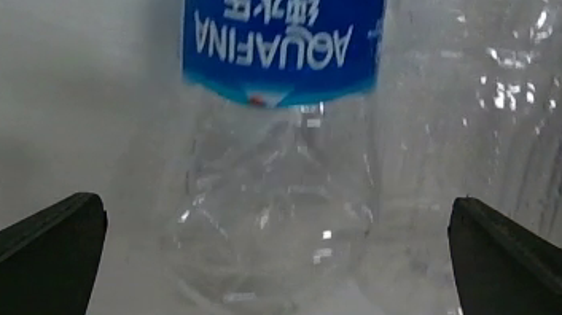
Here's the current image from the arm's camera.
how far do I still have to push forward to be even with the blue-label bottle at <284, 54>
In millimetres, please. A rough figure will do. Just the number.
27

